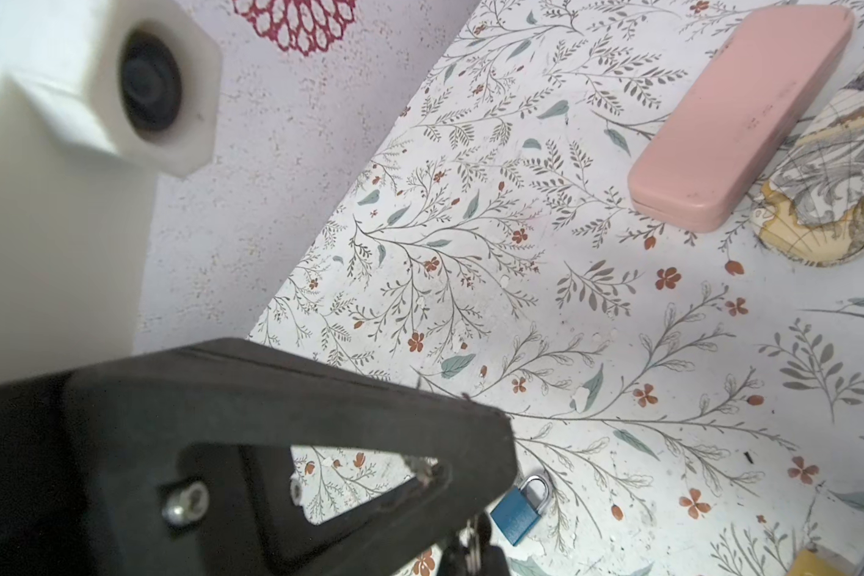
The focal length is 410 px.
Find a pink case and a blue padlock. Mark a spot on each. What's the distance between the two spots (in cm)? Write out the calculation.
Pink case: at (741, 107), depth ≈ 27.0 cm
Blue padlock: at (513, 515), depth ≈ 25.9 cm
Gap in the image plane ≈ 29.0 cm
Depth gap = 27.0 - 25.9 = 1.1 cm
Total distance = sqrt(gap in the image plane^2 + depth gap^2) = sqrt(29.0^2 + 1.1^2) = 29.0 cm
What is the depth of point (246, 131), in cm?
48.2
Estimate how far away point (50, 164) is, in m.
0.07
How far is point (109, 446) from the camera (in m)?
0.07
